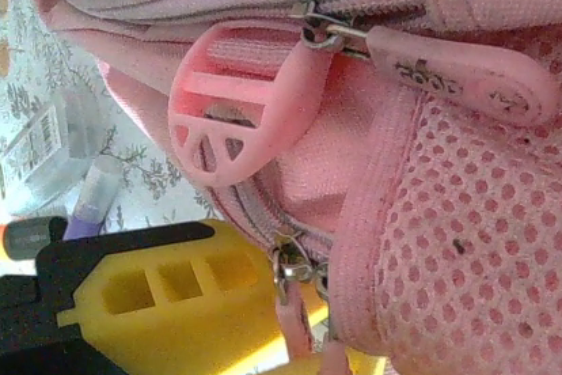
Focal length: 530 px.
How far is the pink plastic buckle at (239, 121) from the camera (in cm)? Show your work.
Physical span: about 3.1 cm
Edge pixels: (222, 187), (265, 22)
Span in the image = sqrt((265 - 222)^2 + (187 - 22)^2) = 171 px
Distance = focal length * physical span / span in the image = 530 * 3.1 / 171 = 9.6 cm
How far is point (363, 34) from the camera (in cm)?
7.9
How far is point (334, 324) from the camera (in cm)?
8.4
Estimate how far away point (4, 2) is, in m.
0.373
